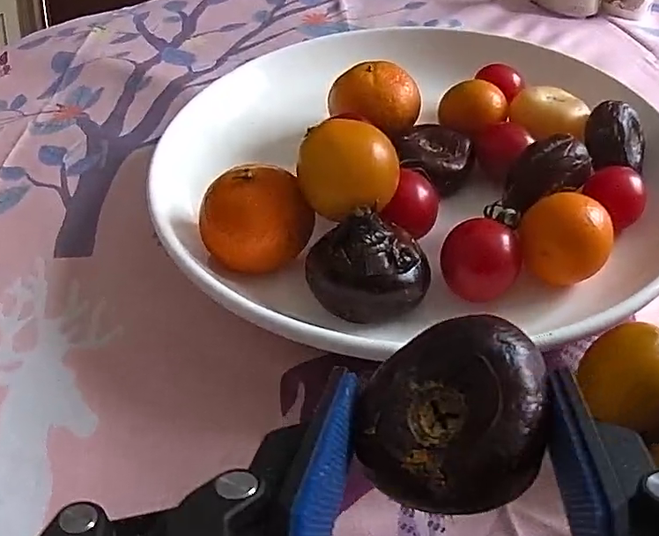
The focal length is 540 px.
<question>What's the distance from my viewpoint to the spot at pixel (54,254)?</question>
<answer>9.9 inches.</answer>
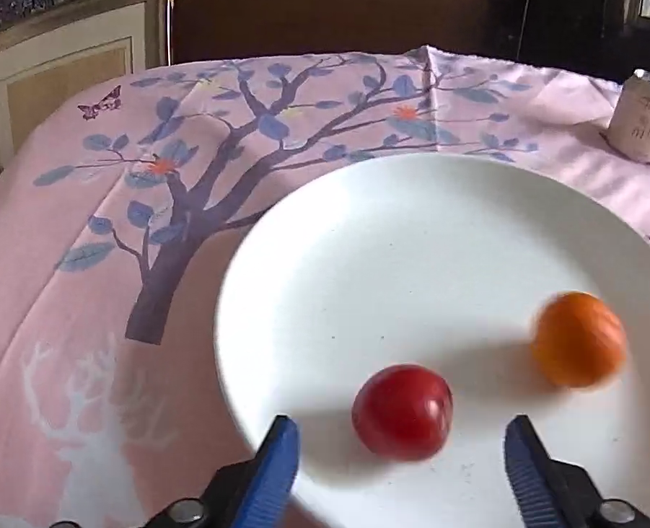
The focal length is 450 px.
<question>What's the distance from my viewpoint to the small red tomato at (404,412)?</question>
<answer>5.7 inches.</answer>
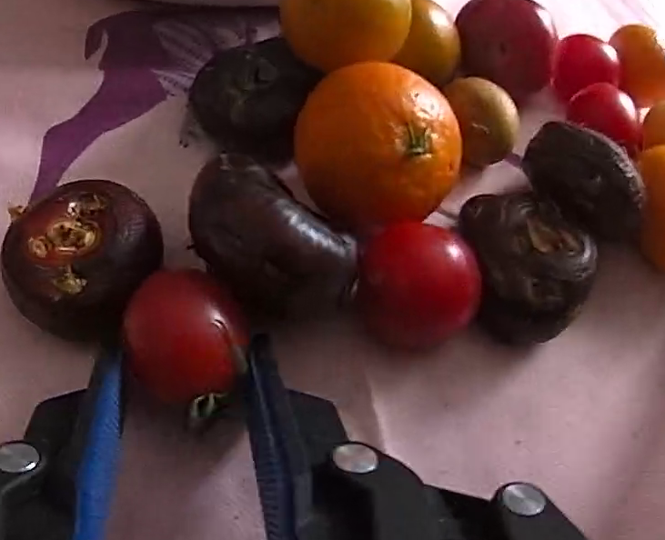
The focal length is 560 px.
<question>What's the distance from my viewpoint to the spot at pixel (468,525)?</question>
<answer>3.1 inches.</answer>
